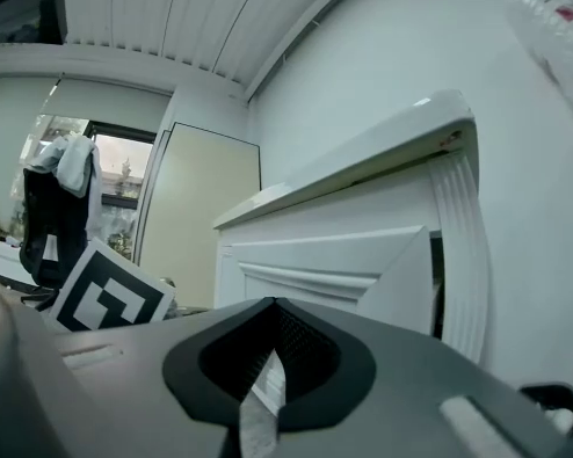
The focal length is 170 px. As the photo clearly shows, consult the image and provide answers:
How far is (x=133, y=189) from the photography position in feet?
5.314

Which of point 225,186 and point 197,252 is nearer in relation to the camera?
point 197,252

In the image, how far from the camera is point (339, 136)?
2.915 feet

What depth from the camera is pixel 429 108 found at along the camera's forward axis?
0.141 metres

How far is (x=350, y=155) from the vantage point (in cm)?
23.4

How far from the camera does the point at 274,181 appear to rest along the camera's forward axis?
1.454m

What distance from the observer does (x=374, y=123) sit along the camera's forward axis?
0.705 meters

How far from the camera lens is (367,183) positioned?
26.8cm

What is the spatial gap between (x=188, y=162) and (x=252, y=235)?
120.3 cm

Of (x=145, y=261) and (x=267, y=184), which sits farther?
(x=267, y=184)

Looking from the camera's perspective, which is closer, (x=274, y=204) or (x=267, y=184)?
(x=274, y=204)

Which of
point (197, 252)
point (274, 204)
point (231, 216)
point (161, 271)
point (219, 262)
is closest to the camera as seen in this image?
point (274, 204)

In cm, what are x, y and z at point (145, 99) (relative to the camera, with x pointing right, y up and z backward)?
(-187.9, 170.4, -157.2)

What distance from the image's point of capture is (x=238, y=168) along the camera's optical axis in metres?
1.593

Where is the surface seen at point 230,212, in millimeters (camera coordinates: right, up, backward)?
(-227, 64, -684)

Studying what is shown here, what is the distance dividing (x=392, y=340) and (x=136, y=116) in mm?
2801

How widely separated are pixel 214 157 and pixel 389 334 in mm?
1753

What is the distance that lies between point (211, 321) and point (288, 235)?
35.7 cm

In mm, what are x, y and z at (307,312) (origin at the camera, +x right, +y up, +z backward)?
(12, -45, -90)

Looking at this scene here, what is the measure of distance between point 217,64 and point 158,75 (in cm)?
81.7

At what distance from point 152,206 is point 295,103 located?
141.7cm

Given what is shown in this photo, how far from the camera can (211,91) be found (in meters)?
1.866

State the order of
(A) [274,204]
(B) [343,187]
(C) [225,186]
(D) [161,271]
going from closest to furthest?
(B) [343,187]
(A) [274,204]
(D) [161,271]
(C) [225,186]
